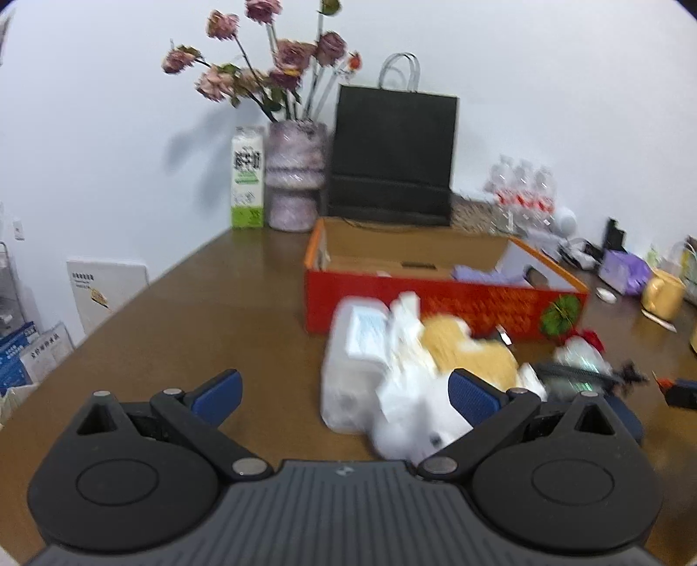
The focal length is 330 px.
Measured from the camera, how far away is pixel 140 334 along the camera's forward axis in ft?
0.98

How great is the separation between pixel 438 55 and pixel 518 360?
0.71m

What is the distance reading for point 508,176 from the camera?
689 mm

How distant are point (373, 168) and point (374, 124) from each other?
0.10 m

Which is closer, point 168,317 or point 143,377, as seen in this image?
point 143,377

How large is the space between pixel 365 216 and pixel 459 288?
0.41 meters

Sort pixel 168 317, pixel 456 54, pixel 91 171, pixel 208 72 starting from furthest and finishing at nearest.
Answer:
pixel 91 171, pixel 456 54, pixel 208 72, pixel 168 317

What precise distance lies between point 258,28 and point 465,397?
0.90m

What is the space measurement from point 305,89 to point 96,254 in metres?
0.88

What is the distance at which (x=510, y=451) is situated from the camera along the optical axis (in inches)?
2.33

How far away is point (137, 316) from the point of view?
33.1 cm

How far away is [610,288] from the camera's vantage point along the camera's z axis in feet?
1.78

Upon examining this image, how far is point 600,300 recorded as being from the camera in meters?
0.47

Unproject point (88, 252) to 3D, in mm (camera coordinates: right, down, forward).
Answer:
(-909, -136, 879)

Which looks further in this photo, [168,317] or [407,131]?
[407,131]

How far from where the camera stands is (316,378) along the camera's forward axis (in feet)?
0.88

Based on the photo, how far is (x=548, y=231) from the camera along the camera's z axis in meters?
0.70

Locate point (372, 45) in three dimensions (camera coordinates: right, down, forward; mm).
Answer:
(63, -589, 614)

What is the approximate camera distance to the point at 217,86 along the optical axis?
480 mm

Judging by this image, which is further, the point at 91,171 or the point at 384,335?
the point at 91,171

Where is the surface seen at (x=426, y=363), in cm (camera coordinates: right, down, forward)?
(5.5, 4.9, 21.3)

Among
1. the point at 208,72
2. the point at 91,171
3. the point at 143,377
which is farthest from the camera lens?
the point at 91,171

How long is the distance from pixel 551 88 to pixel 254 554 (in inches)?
38.60
